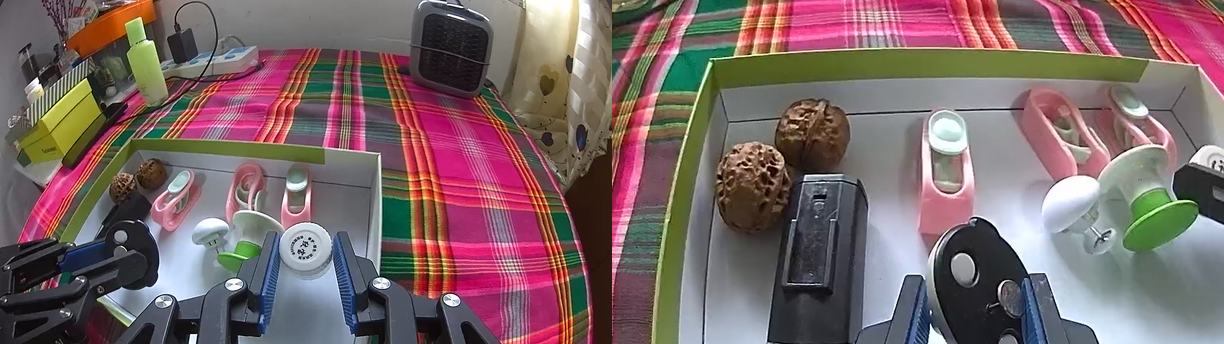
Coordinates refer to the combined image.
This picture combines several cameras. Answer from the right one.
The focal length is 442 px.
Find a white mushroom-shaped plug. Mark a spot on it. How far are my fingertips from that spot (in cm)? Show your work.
Where the fingertips would meet: at (972, 290), depth ≈ 13.1 cm
White mushroom-shaped plug: at (1071, 205), depth ≈ 15.5 cm
Forward = object depth − fingertip depth = 15.5 − 13.1 = 2.4 cm
Right of the fingertips ≈ 3.5 cm
Down from the fingertips ≈ -2.4 cm
Straight-line distance = √(forward² + right² + down²) = √(2.4² + 3.5² + (-2.4)²) = 4.9 cm
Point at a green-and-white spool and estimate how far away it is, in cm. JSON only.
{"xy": [1146, 201], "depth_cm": 16.1}
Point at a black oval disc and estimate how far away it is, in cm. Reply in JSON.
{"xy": [974, 337], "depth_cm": 10.6}
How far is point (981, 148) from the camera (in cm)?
19.3
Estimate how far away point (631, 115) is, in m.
0.166
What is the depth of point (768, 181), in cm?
13.4
